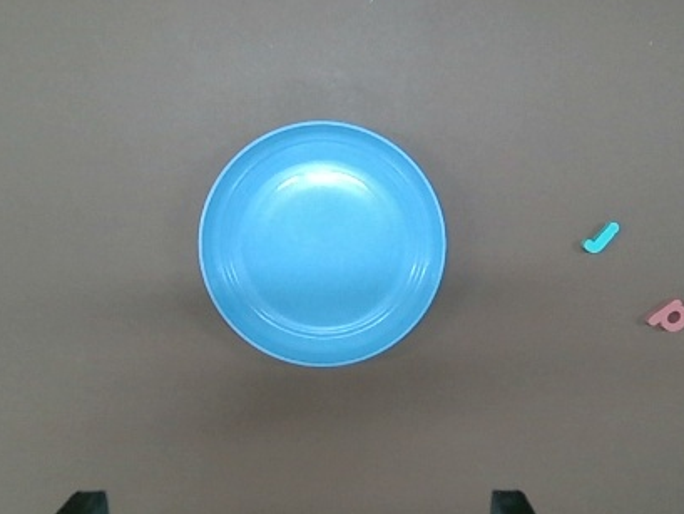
Estimate, in the real 3D scene, the distance from the spot at (201, 158) to the spot at (537, 267).

29.6 cm

For this image, is the spot at (179, 308) less than 100 cm away from the camera?

yep

Find the distance between the spot at (271, 169) and the spot at (308, 44).

10.5 cm

Report the point-to-point distance between the spot at (149, 434) and the spot at (559, 394).

36.0 cm

Tell me the distance from the camera to the spot at (271, 169).

52.8 cm

I'd like the distance from the camera to the spot at (149, 434).

56.6 cm

Is the camera more than 30 cm away from the spot at (201, 158)?

yep

